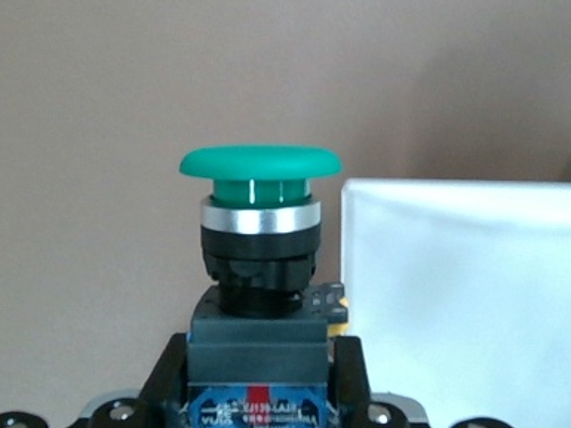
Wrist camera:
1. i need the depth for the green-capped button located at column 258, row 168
Approximately 13.5 cm
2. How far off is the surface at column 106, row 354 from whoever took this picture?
Approximately 46.3 cm
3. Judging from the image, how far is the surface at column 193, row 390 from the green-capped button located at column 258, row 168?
Approximately 5.4 cm
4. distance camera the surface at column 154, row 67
Approximately 38.2 cm
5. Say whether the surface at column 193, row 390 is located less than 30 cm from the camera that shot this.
Yes
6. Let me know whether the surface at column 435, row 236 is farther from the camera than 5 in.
Yes
